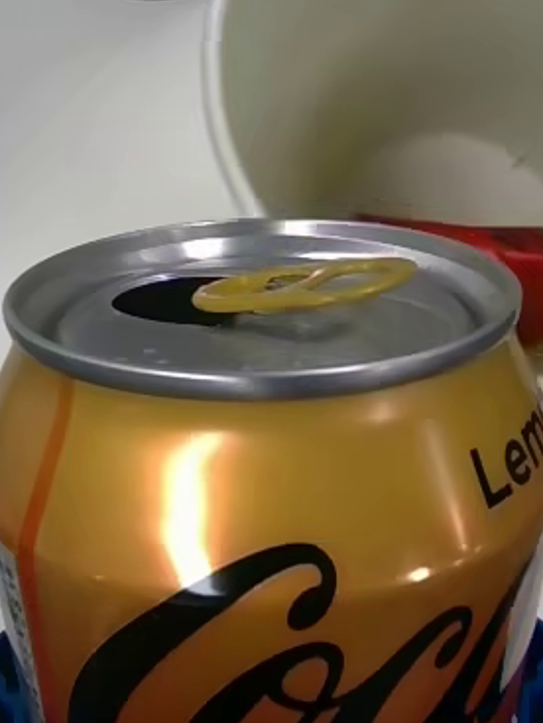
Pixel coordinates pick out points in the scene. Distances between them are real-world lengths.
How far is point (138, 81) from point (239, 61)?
0.925ft

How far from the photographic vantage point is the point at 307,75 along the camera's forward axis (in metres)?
0.327

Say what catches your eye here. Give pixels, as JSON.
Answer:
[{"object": "can", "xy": [278, 553]}]

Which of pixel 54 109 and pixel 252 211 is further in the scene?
pixel 54 109

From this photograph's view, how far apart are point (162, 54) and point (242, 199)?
335 mm

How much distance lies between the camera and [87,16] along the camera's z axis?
0.520m

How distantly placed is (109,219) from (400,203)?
0.601 ft

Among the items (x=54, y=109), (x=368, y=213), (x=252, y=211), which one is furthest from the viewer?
(x=54, y=109)

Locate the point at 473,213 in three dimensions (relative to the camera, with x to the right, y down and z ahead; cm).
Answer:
(11.8, -8.7, 45.1)

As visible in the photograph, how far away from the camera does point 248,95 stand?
0.863ft

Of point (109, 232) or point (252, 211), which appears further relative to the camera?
point (109, 232)

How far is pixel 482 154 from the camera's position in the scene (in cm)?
45.3

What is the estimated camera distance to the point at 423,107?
42.3 cm

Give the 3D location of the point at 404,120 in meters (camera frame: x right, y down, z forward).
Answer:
(0.074, -0.135, 0.432)

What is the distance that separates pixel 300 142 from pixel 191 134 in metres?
0.172

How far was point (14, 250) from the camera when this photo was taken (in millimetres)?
492

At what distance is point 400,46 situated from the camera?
1.190ft

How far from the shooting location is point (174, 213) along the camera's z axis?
492 mm
